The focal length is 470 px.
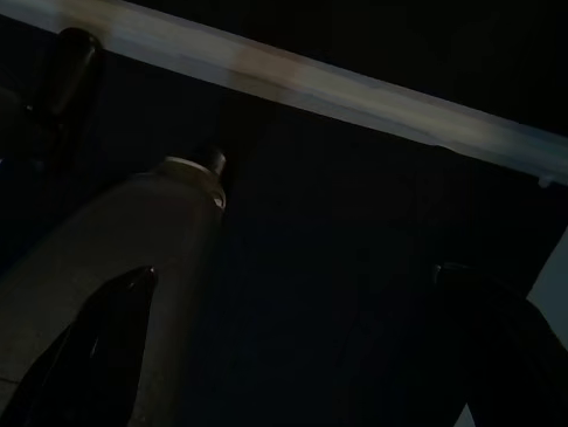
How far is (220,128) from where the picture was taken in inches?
23.68

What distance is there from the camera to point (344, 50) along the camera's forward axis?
59.9cm

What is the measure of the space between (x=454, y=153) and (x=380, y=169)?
98 mm

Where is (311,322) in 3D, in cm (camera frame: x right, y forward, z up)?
(3.7, 67.0, -15.2)

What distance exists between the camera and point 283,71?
1.950 feet

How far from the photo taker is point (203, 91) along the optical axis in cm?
59.2

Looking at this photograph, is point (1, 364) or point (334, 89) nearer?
point (1, 364)

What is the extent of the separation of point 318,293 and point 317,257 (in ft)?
0.169

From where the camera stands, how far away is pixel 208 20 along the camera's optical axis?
22.85 inches

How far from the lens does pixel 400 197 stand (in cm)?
64.3

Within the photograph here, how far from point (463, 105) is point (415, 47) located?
0.099 metres

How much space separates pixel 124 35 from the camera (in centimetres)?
57.7

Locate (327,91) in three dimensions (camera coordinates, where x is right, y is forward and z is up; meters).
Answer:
(0.055, 0.608, 0.157)

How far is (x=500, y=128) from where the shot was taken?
63.8cm

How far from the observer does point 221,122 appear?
1.969 feet

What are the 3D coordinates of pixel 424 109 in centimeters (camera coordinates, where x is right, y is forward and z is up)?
(18.2, 62.2, 13.6)

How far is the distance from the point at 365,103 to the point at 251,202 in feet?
0.639

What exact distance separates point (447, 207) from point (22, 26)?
0.600 metres

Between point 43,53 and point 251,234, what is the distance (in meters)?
0.355

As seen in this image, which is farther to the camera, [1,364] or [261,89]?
[261,89]

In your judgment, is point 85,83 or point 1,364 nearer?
point 1,364
